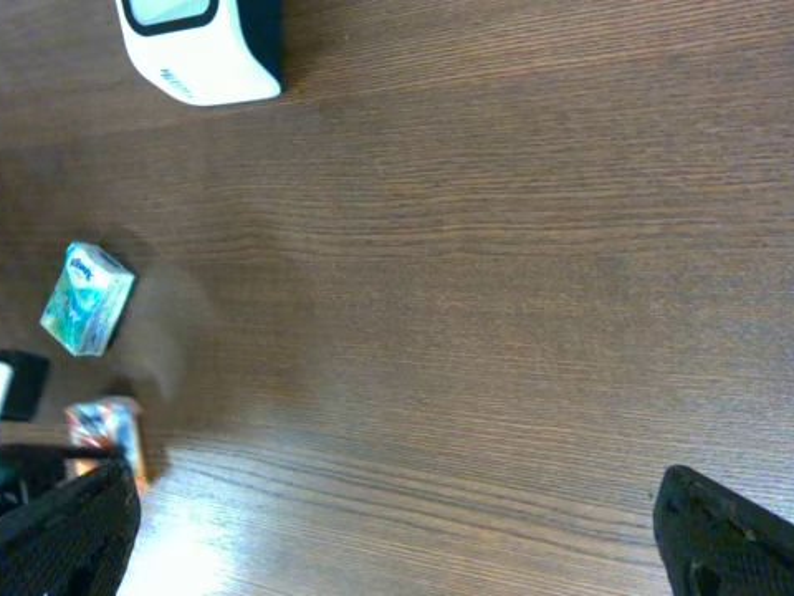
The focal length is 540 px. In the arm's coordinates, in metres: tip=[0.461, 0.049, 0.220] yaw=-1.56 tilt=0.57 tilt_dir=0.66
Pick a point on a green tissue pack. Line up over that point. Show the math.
Green tissue pack: pixel (80, 317)
Where the gripper would land: (540, 363)
Gap right in the picture: about -0.337 m
Gap up in the picture: about 0.024 m
Picture right, in the arm's axes = (cos(yaw), sin(yaw)) = (cos(-1.56), sin(-1.56)) = (0.011, -1.000)
Picture up, in the arm's axes = (-sin(yaw), cos(yaw)) = (1.000, 0.011)
Move = gap right * picture right + gap up * picture up = -0.337 * (0.011, -1.000) + 0.024 * (1.000, 0.011) = (0.020, 0.337) m
New position = tip + move = (0.461, 0.049) + (0.020, 0.337) = (0.481, 0.386) m
Distance to move = sqrt(0.020^2 + 0.337^2) = 0.338 m
Lined up to begin with (within 0.02 m)? 0.338 >= 0.02, so no
